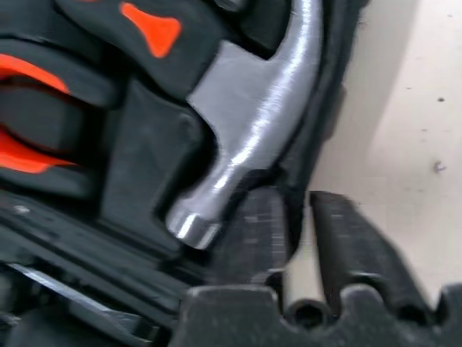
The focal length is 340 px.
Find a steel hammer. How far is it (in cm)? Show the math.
Pixel: (252, 99)
Edges: (200, 81), (290, 137)
Span in the image = √((290 − 200)² + (137 − 81)²) = 106 px
True span ≈ 3.0 cm
Distance = focal length × true span ÷ span in the image = 340 × 3.0 ÷ 106 = 9.6 cm
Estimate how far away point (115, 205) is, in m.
0.12
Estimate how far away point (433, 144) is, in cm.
11.2
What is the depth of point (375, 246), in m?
0.07
